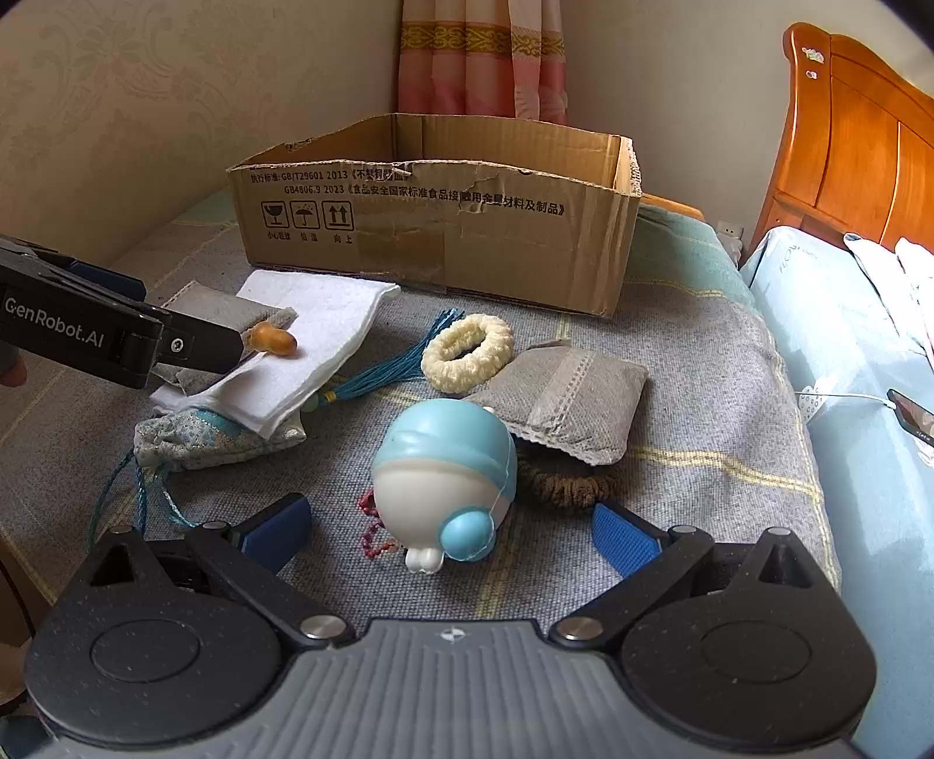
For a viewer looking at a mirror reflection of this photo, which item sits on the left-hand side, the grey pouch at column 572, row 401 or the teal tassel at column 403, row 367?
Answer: the grey pouch
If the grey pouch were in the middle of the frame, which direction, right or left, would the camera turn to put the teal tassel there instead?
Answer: left
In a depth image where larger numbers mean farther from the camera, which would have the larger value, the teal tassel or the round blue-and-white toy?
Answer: the teal tassel
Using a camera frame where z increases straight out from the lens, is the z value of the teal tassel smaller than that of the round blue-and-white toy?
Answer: no
